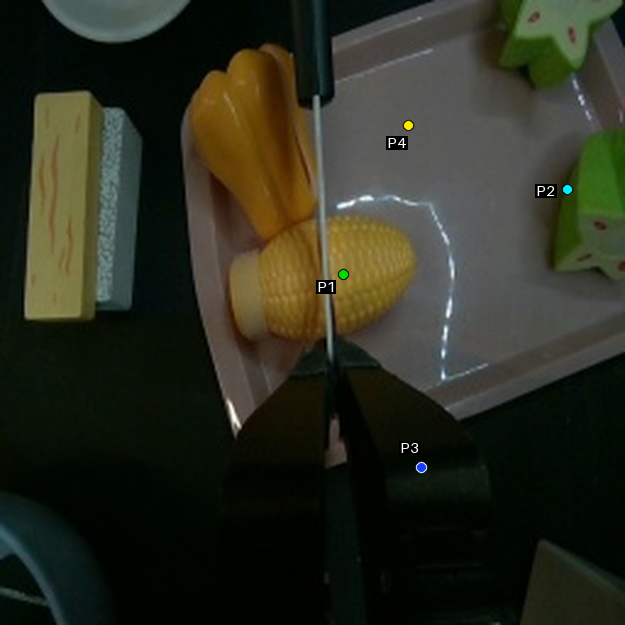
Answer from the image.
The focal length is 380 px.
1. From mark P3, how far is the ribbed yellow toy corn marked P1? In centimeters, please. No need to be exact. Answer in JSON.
{"result_cm": 8}
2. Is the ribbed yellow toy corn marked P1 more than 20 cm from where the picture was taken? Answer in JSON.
{"result": false}
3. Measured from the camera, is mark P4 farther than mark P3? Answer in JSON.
{"result": true}
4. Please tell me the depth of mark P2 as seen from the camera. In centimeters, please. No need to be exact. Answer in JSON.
{"result_cm": 17}
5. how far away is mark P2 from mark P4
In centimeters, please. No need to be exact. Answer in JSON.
{"result_cm": 8}
